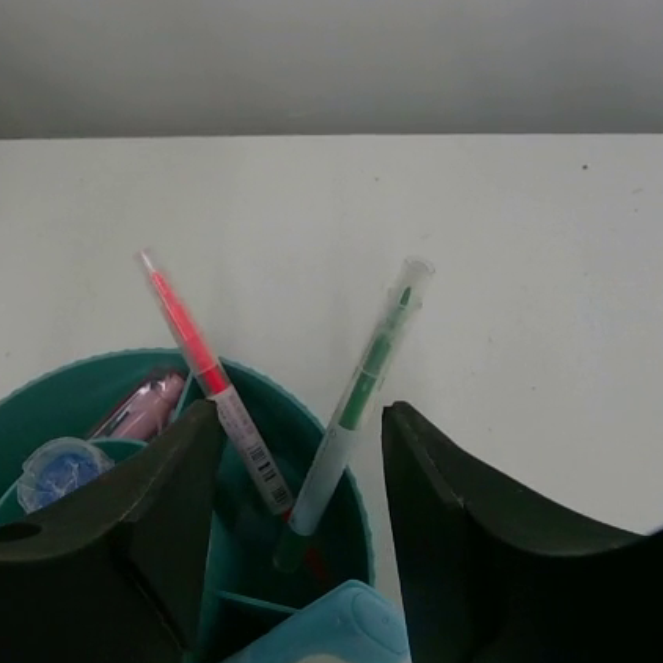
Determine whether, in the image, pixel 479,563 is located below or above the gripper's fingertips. In the image, pixel 479,563 is below the gripper's fingertips.
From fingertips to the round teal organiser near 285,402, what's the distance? 5.7 cm in a straight line.
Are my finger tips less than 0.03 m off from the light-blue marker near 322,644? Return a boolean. false
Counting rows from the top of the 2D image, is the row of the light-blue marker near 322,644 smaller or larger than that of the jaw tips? The row number is larger for the light-blue marker near 322,644.
